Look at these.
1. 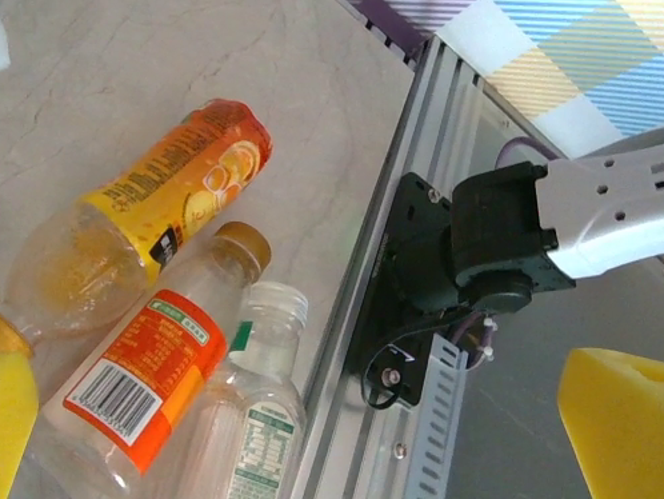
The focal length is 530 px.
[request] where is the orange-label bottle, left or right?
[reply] left
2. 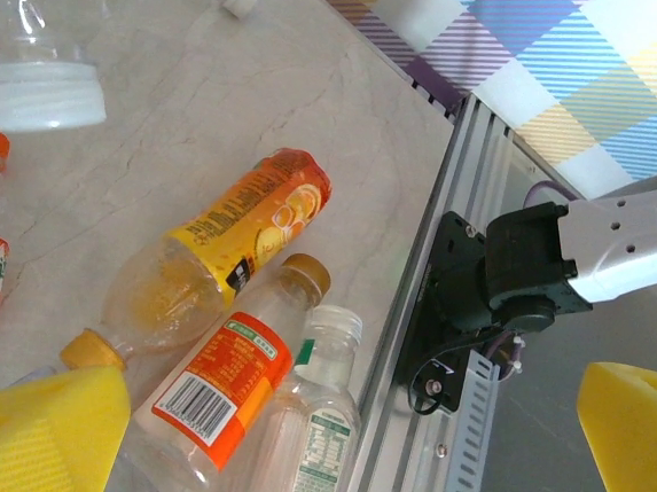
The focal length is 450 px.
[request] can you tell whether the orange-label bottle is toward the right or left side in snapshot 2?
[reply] left
